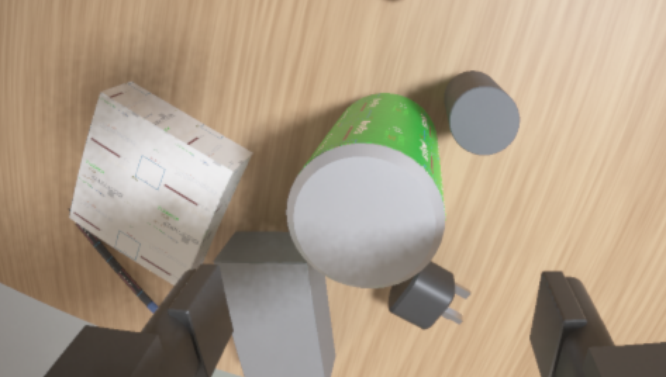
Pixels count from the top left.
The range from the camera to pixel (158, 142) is 28.6 cm.
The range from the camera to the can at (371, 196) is 18.5 cm.
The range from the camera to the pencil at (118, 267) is 37.5 cm.
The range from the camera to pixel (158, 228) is 31.0 cm.
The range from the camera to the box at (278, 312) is 31.1 cm.
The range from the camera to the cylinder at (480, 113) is 22.2 cm.
